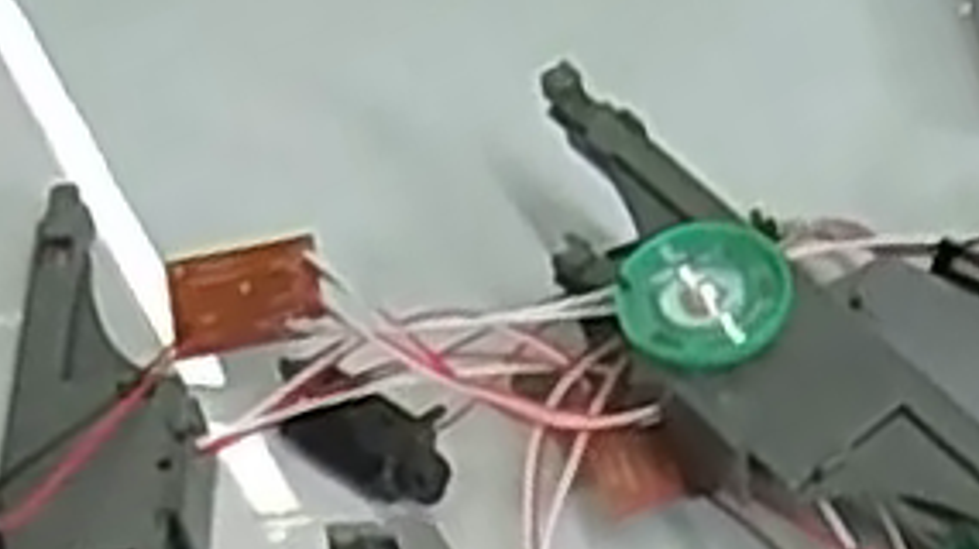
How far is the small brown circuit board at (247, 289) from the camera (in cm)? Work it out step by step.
Edges: (170, 314), (325, 283)
True size: about 2.9 cm
Apparent size = sqrt((325 - 170)^2 + (314 - 283)^2) = 158 px
Focal length: about 2050 px
Distance = focal length * true size / apparent size = 2050 * 2.9 / 158 = 37.6 cm
